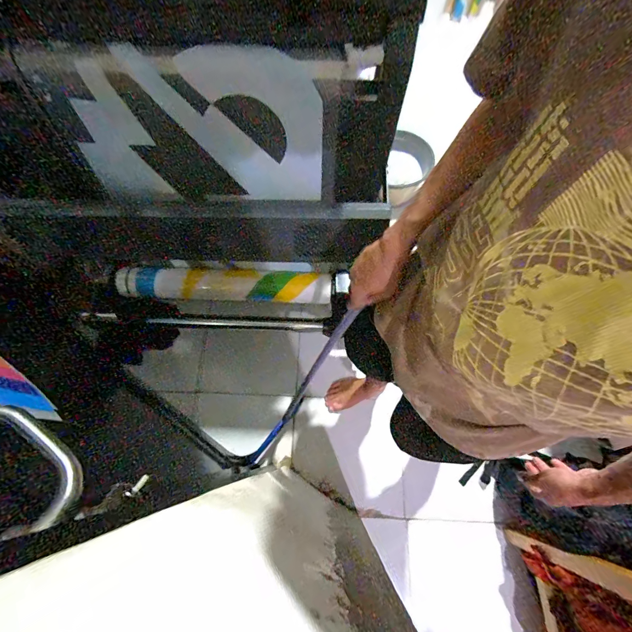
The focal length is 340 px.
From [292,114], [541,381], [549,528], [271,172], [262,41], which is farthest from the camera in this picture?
[549,528]

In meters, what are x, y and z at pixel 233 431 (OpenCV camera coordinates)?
(-0.303, 0.426, 1.242)

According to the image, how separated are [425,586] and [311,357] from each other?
869 mm

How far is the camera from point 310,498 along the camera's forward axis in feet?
3.757

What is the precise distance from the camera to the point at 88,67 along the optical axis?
583mm

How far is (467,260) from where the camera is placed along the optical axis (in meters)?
0.325

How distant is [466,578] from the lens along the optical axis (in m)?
1.159

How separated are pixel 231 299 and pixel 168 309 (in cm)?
22.4

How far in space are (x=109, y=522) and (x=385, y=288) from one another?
1034 mm

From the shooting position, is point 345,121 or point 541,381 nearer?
point 541,381

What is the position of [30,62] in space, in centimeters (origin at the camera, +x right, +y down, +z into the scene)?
(-46.7, -41.5, 55.3)

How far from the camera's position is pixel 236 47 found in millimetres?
575

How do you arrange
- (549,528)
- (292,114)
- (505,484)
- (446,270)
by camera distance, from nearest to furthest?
(446,270) → (292,114) → (549,528) → (505,484)

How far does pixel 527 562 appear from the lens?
37.21 inches

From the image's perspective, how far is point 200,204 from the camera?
775 mm

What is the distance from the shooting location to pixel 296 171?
2.478 ft

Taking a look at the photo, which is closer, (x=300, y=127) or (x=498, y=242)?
(x=498, y=242)

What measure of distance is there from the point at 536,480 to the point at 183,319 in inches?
39.05

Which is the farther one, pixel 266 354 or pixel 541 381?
pixel 266 354

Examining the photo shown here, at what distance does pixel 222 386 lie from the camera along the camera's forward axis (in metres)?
1.279

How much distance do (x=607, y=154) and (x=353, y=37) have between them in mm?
546

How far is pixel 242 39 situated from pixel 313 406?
1073 millimetres

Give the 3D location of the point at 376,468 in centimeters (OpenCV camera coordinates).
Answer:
(21.6, 54.6, 120.8)
